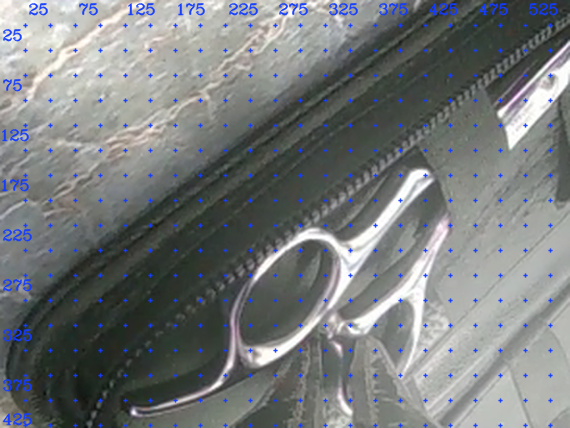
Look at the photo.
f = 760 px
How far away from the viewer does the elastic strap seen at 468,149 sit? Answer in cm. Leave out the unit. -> 13.7
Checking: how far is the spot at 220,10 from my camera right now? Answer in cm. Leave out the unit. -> 10.5
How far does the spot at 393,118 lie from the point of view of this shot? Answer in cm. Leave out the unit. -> 12.5
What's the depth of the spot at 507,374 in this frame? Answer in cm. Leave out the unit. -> 22.1
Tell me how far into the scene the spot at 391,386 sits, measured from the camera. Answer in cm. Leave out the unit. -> 11.3
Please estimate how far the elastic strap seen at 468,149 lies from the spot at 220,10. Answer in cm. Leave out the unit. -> 5.5
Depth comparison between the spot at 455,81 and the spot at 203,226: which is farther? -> spot at 455,81
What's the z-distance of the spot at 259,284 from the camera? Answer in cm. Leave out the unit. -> 12.5
